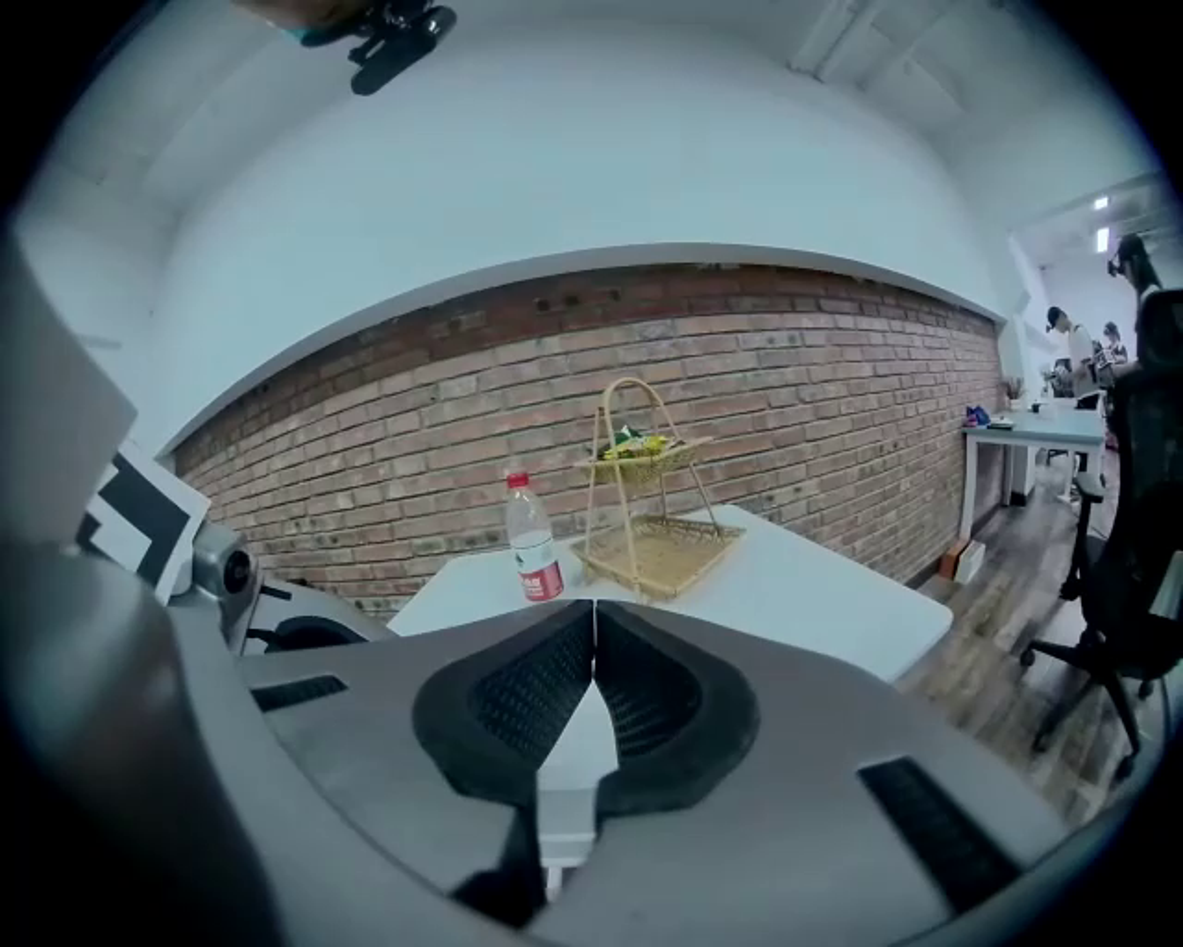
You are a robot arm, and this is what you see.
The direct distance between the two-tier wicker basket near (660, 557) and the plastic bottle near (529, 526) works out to 23.7 centimetres.
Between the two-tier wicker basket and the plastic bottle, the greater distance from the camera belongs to the two-tier wicker basket.
